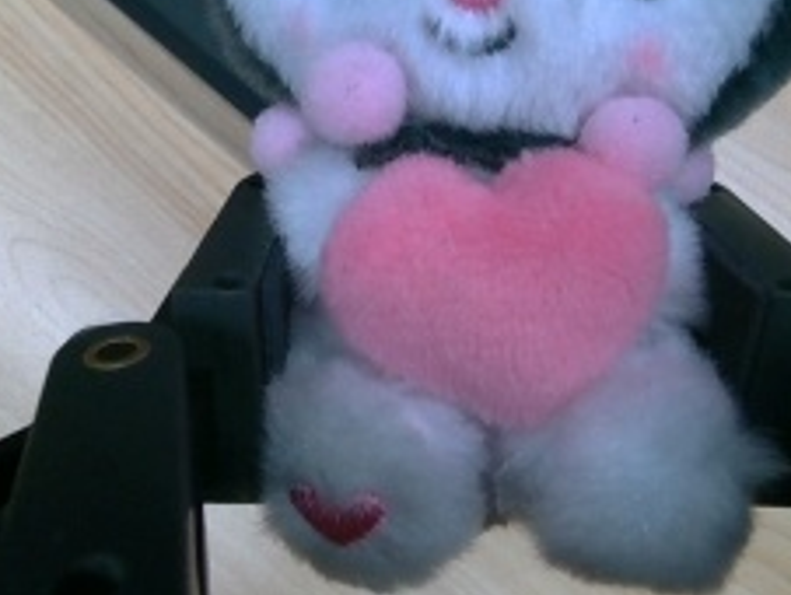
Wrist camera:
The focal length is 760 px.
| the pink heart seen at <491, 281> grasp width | 3.1 cm |
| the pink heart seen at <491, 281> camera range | 7.3 cm |
